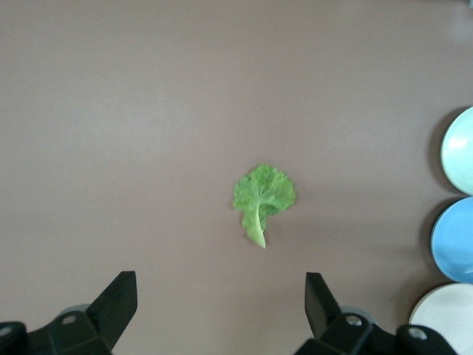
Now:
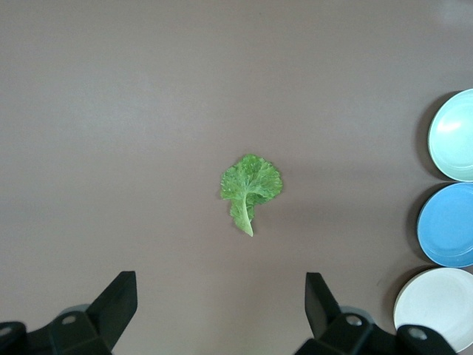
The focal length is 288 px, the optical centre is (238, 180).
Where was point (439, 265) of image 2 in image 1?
[453, 281]
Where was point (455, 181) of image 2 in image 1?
[468, 195]
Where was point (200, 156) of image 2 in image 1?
[213, 165]
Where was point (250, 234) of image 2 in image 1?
[263, 246]
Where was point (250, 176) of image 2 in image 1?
[263, 186]
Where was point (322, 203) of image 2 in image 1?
[335, 215]
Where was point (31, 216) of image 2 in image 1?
[38, 223]
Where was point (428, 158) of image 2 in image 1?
[441, 172]
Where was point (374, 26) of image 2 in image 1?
[387, 42]
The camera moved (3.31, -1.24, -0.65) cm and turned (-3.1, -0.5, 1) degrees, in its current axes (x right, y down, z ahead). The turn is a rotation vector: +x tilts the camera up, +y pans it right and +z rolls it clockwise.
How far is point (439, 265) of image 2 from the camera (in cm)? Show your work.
Match in image 1: (453, 281)
Lens distortion: small
Corrected for the turn = (453, 281) rotated by (3.1, 0.5, -1) degrees = (455, 261)
Shift in x = 455 - 439 = 16 px
Pixels from centre = 455 - 238 = 217 px
Depth = (focal length · move right - pixels from centre · move ahead) / shift = (288 · 3.31 - 217 · (-0.65)) / 16 = (953.28 - (-141.05)) / 16 = 1094.33 / 16 = 68.4 cm
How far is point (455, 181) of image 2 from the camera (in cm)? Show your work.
Match in image 1: (468, 195)
Lens distortion: small
Corrected for the turn = (468, 195) rotated by (3.1, 0.5, -1) degrees = (472, 175)
Shift in x = 472 - 455 = 17 px
Pixels from centre = 472 - 238 = 234 px
Depth = (focal length · move right - pixels from centre · move ahead) / shift = (288 · 3.31 - 234 · (-0.65)) / 17 = (953.28 - (-152.1)) / 17 = 1105.38 / 17 = 65.0 cm
